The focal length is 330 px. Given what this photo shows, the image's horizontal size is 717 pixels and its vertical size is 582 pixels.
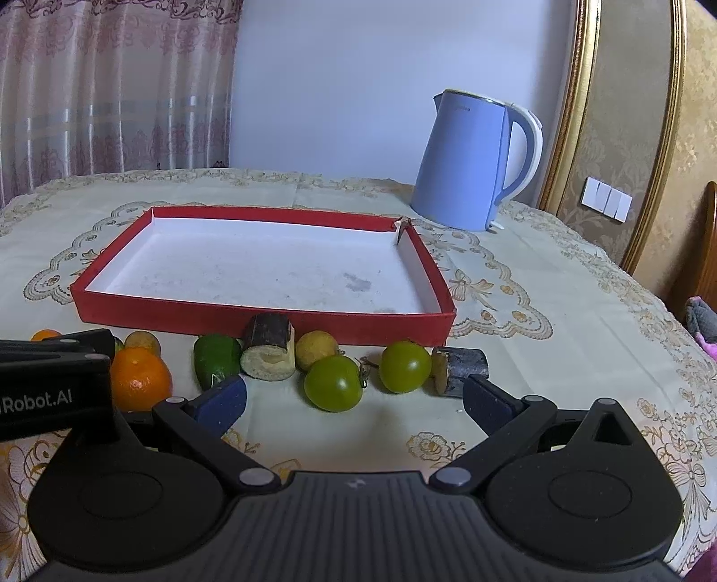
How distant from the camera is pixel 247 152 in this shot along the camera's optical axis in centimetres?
124.8

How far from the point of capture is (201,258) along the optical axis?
1.061ft

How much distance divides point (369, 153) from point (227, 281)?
97.9 cm

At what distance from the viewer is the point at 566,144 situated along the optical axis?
2.464 feet

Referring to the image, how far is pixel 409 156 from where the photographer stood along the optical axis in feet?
3.559

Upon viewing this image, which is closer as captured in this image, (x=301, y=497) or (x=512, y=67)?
(x=301, y=497)

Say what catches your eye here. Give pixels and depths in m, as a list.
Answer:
- dark stub (269, 352): 0.198 m

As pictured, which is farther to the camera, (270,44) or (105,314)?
(270,44)

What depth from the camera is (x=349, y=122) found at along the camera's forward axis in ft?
3.550

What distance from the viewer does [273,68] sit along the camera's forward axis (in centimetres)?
103.8

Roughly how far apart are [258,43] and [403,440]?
1415 mm

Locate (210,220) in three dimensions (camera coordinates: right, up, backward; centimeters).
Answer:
(-17.2, 9.3, -36.6)

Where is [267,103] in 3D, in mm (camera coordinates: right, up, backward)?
(-345, 765, -1124)

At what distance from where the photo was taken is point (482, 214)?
1.717 feet

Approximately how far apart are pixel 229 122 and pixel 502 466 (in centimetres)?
149.1

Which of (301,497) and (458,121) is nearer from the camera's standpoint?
(301,497)

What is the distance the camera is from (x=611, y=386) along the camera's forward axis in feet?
0.806

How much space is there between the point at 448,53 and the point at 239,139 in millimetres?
887
